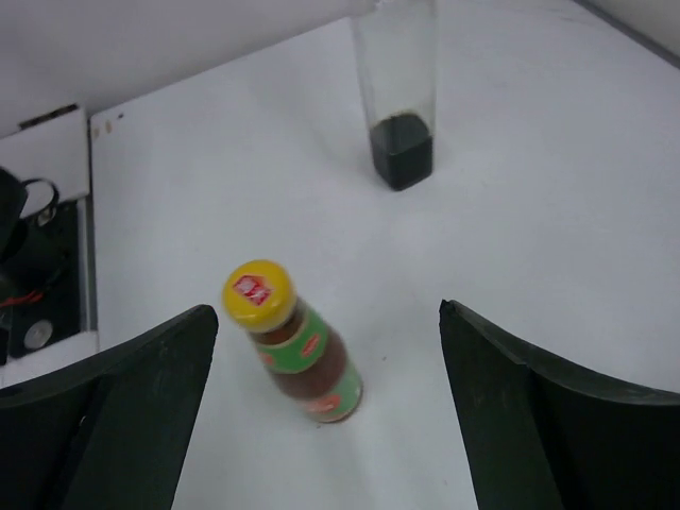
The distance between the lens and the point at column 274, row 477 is 32.5cm.
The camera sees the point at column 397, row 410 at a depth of 33.6cm.
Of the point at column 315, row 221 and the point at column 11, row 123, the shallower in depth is the point at column 315, row 221.
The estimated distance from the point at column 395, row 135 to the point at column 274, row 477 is 30.9cm.
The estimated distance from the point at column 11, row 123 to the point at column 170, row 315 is 46.3cm.
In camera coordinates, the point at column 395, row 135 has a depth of 38.9cm.
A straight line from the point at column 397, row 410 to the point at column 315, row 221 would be 21.0cm long.
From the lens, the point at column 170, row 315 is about 42.0cm away.
